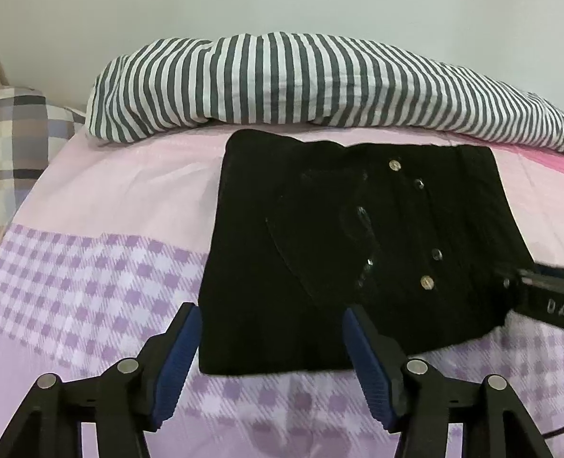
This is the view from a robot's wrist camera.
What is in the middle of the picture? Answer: folded black cloth
I want the depth gap: how far behind point (220,123) is point (350,16)? Round it. Answer: Point (350,16) is farther by 0.06 m.
quick q: the point at pixel (346,252) farther from cam than point (266,450)? Answer: Yes
Tell me the distance from the camera to point (212,12). Round it. Answer: About 0.39 m.
Work out how far point (212,12) is from the point at pixel (346,252). Round it. Answer: About 0.45 m apart.
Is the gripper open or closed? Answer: The gripper is open.
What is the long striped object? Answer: It looks like a striped pillow or bolster.
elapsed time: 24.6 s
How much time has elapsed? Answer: 24.6 seconds have elapsed.
